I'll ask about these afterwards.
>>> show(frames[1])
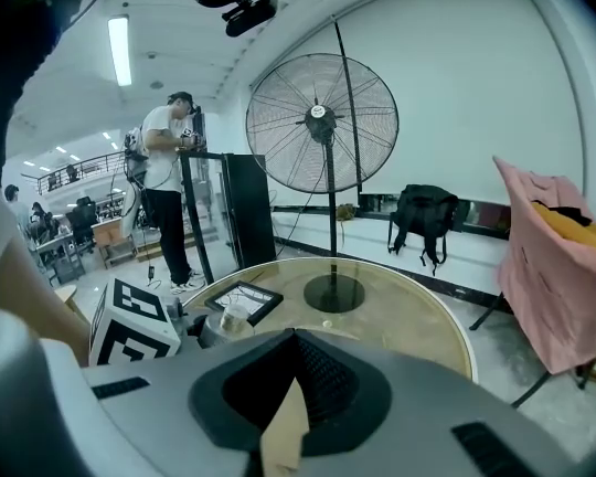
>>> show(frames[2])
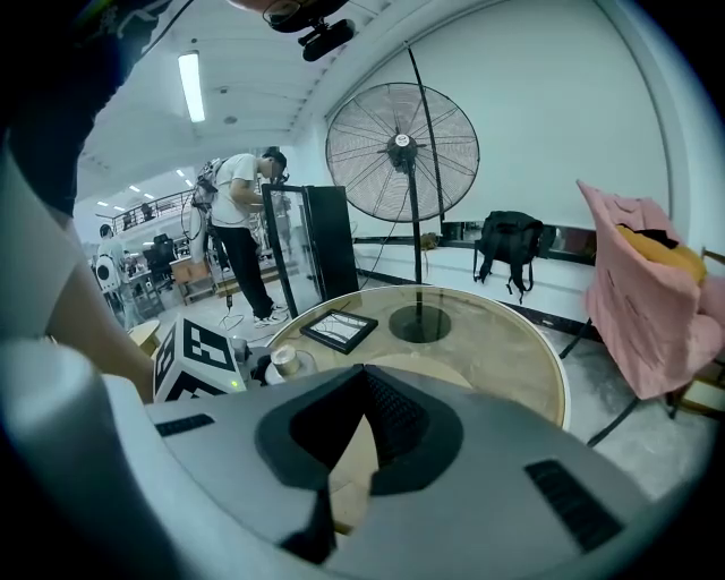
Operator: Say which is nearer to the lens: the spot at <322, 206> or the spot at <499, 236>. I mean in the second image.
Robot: The spot at <499, 236>.
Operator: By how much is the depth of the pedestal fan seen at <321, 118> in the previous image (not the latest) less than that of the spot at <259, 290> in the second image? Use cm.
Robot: 71.7cm.
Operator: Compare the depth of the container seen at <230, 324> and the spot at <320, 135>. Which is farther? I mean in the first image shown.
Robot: The spot at <320, 135>.
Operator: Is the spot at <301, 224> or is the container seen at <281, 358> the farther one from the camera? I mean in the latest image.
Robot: The spot at <301, 224>.
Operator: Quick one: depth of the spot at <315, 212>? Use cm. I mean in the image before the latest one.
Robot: 210.5cm.
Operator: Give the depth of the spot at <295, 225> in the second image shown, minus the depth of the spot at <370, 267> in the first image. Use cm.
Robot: 82.3cm.
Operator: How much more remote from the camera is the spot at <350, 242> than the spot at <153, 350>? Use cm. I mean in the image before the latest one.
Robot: 137.7cm.
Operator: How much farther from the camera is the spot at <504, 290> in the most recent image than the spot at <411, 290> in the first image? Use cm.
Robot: 62.1cm.
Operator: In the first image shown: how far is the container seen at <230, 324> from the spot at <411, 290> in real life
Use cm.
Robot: 41.4cm.
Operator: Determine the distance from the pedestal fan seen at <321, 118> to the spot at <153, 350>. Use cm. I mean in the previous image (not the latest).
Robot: 96.7cm.
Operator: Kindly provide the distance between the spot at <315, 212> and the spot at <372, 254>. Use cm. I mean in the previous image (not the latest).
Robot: 99.9cm.
